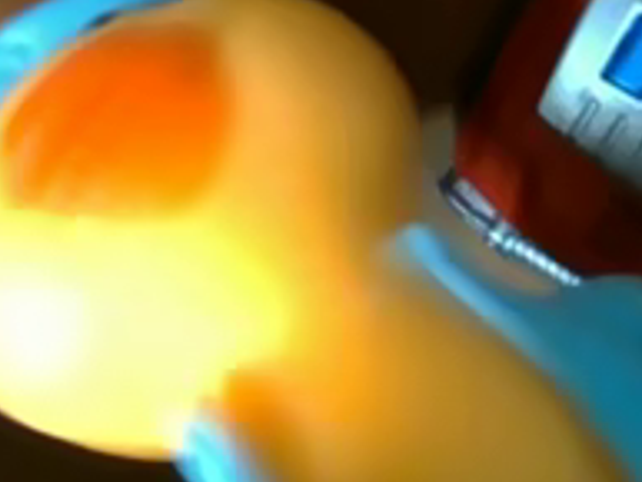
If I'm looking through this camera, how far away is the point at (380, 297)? About 9.0 centimeters
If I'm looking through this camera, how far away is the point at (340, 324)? About 8.9 centimeters
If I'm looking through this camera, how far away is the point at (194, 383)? About 9.2 centimeters
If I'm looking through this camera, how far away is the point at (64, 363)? About 9.5 centimeters
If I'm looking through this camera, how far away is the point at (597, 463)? About 9.0 centimeters
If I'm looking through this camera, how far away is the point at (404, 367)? About 8.7 centimeters
